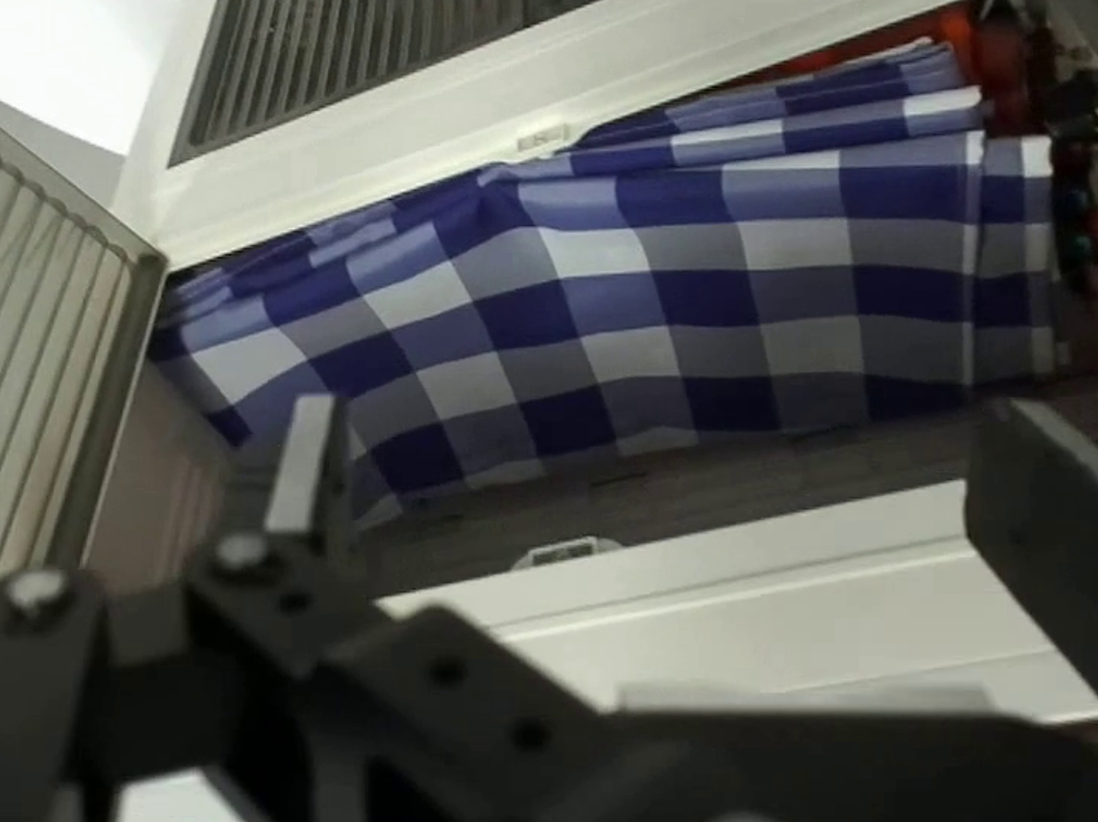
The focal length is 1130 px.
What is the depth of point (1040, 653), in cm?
23.4
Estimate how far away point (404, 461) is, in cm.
61.9
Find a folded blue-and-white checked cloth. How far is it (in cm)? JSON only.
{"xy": [686, 280], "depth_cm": 51.6}
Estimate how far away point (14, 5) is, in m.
0.79
